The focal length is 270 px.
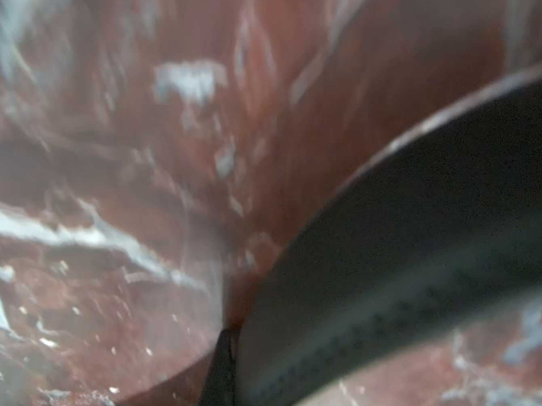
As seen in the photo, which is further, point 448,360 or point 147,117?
point 448,360

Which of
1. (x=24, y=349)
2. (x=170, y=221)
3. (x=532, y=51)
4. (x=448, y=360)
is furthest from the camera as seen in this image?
(x=24, y=349)

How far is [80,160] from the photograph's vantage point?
0.219 feet

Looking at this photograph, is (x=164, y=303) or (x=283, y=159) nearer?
(x=283, y=159)

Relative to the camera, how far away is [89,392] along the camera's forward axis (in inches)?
5.63

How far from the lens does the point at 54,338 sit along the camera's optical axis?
0.117m

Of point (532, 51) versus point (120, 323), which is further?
point (120, 323)

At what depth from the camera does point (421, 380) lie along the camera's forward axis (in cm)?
10.4

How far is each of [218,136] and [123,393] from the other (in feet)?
0.479

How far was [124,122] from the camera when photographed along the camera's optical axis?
61mm

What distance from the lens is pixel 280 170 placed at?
0.065 metres

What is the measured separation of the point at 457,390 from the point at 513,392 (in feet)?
0.051

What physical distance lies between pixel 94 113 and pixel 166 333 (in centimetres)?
8.1

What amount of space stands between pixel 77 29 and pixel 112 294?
8.1 cm

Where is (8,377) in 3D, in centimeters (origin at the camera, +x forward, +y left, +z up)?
(14.6, 15.4, -9.6)

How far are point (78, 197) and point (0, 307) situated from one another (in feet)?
0.278

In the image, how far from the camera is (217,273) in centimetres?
8.5

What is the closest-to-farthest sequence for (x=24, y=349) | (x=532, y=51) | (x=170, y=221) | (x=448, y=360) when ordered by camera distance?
(x=532, y=51)
(x=170, y=221)
(x=448, y=360)
(x=24, y=349)

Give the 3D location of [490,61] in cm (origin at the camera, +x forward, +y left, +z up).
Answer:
(5.1, -3.8, 2.3)

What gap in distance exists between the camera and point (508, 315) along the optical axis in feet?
0.275

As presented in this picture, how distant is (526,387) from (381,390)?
0.042 m

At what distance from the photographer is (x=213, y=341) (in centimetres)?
10.4

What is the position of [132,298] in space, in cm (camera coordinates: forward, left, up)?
(9.6, 5.1, -3.3)
